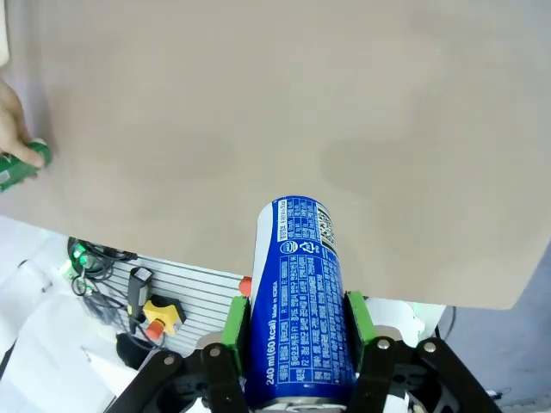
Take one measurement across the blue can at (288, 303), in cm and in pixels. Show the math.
Actual size ≈ 4.3 cm
Edges: (251, 303), (342, 303)
Size in pixels = 342 − 251 = 91 px
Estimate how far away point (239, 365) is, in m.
0.112
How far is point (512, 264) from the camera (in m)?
0.313
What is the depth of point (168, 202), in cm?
39.8
